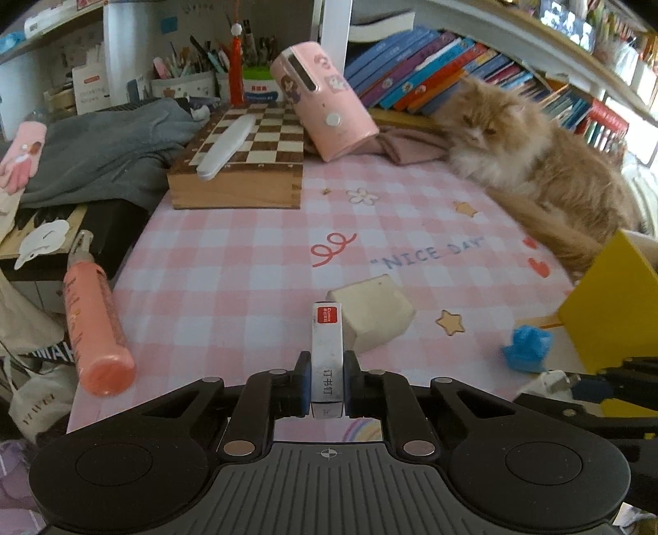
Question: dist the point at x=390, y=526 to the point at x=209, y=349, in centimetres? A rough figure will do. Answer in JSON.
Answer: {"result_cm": 19}

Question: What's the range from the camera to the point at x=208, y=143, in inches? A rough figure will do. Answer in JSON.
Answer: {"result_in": 13}

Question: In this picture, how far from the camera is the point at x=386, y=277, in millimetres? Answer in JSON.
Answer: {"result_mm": 228}

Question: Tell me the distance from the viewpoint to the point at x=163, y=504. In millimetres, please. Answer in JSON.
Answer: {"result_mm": 39}

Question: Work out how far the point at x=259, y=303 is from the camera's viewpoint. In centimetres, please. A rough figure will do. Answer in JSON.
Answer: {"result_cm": 23}

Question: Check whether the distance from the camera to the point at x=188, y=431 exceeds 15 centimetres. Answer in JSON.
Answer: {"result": false}

